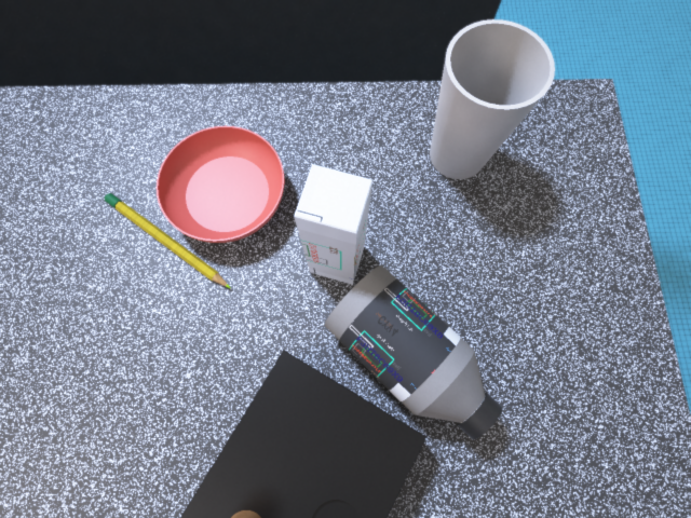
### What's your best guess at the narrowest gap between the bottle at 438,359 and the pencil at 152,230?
8.6 cm

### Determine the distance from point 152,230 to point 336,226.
19.3 cm

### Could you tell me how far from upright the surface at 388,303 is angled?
77°

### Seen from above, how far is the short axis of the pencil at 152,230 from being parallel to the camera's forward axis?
36°

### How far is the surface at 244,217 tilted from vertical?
90°

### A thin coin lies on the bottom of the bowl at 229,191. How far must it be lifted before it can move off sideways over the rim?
2.2 cm

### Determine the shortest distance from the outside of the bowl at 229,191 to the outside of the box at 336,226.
3.7 cm

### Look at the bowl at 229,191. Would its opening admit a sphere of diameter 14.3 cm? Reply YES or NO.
NO

